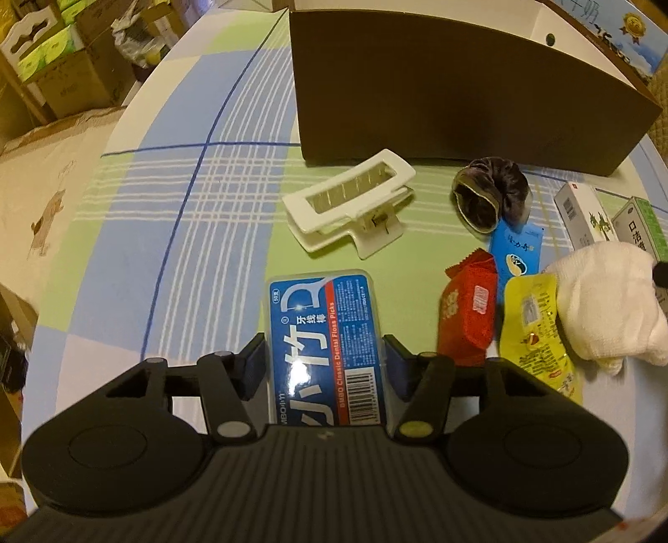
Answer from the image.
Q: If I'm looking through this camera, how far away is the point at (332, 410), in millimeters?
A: About 123 mm.
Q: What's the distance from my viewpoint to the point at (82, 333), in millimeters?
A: Roughly 168 mm from the viewpoint.
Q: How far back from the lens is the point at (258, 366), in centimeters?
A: Approximately 12.1 cm.
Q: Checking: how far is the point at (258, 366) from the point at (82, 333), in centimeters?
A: Close to 15.3 cm.
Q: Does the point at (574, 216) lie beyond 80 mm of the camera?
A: yes
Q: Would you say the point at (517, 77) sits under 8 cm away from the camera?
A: no
